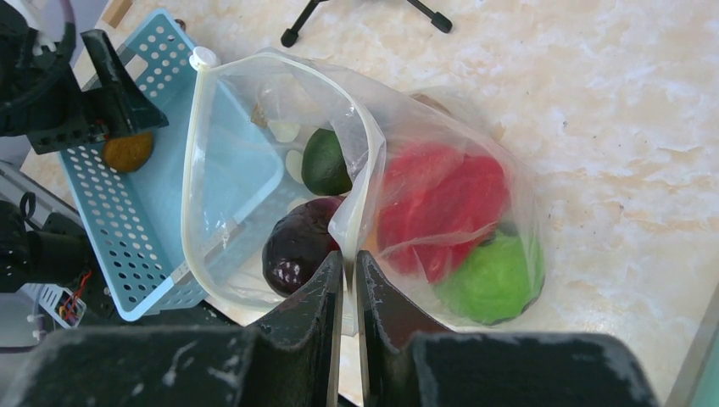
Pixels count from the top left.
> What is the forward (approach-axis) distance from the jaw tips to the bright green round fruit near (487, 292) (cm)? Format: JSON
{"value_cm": 4.1}
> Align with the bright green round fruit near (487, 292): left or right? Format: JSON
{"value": "right"}
